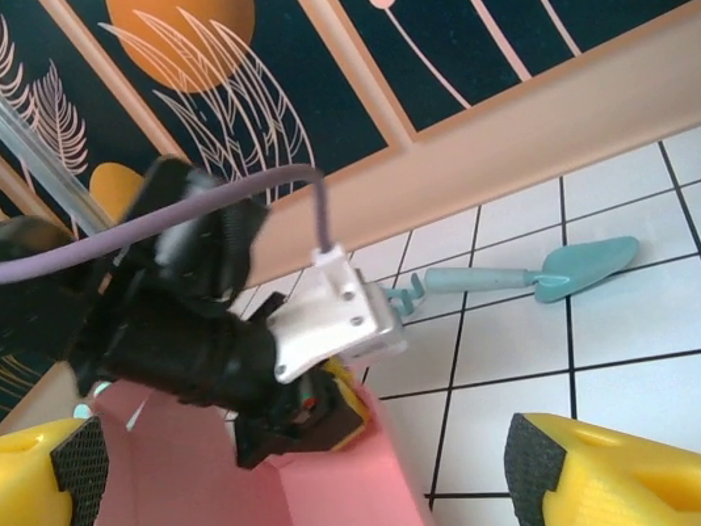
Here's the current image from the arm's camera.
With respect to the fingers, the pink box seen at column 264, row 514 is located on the left.
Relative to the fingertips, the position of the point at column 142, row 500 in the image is lower.
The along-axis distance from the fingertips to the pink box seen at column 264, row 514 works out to 0.179 m.
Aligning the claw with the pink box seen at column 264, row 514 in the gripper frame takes 0.023 m to the left and 0.261 m down.
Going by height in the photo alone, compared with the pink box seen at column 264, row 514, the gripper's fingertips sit higher.
